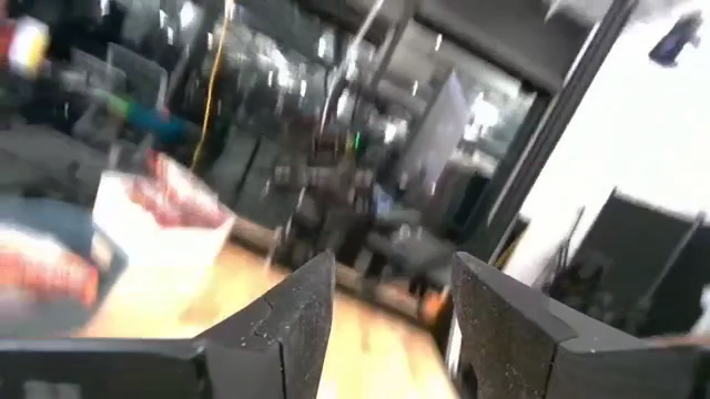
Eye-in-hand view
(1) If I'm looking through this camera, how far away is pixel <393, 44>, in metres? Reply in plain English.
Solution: That's 3.26 m.
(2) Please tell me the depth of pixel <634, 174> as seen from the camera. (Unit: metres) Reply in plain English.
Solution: About 2.93 m from the camera.
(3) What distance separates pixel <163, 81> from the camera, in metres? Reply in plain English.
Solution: I'd estimate 2.10 m.
